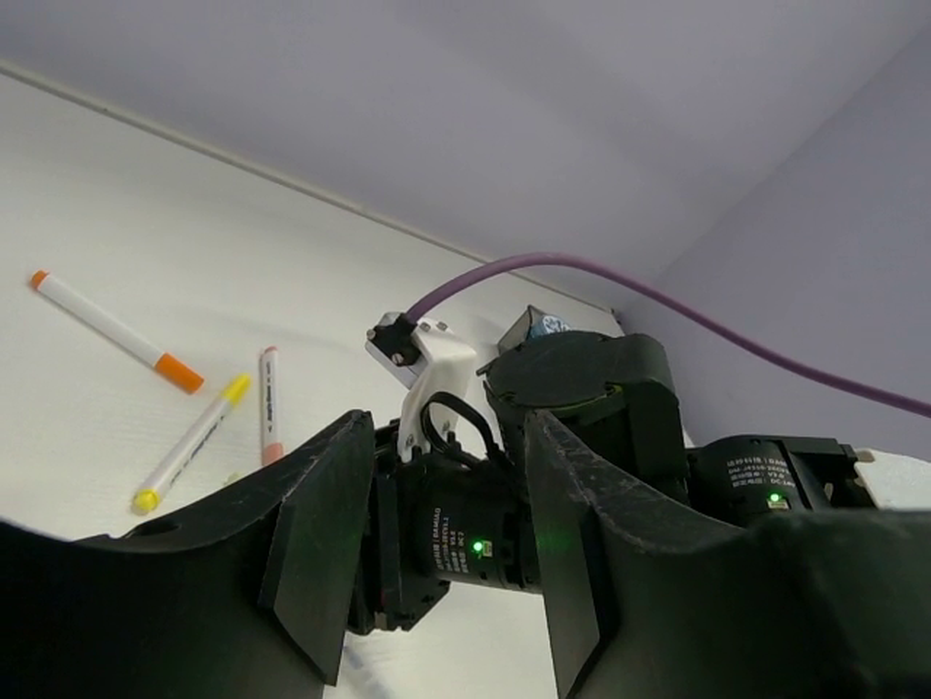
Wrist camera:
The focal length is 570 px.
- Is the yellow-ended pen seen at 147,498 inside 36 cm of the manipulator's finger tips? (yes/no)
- yes
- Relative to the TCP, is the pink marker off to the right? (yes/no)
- no
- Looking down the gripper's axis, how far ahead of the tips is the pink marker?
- roughly 15.4 cm
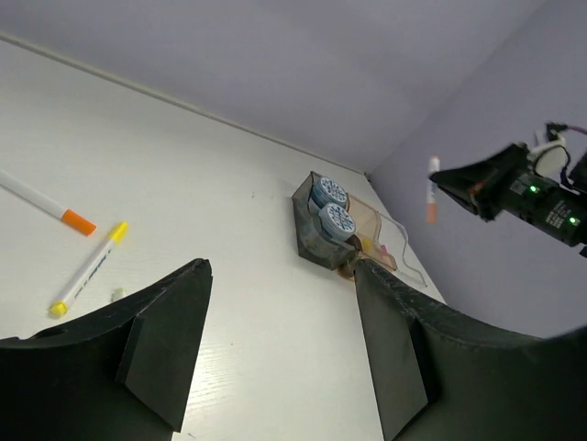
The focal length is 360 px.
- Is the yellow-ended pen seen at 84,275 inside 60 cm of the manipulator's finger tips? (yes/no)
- yes
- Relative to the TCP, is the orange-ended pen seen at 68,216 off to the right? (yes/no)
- no
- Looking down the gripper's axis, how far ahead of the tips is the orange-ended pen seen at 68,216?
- roughly 14.7 cm
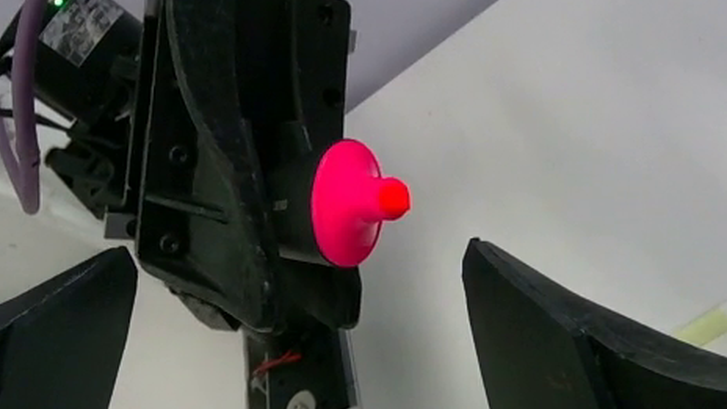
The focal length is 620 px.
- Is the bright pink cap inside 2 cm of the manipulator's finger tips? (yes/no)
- no
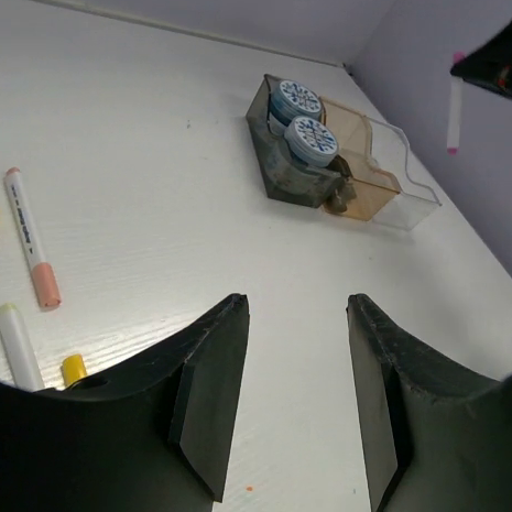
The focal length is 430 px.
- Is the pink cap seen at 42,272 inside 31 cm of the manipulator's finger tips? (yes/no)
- yes
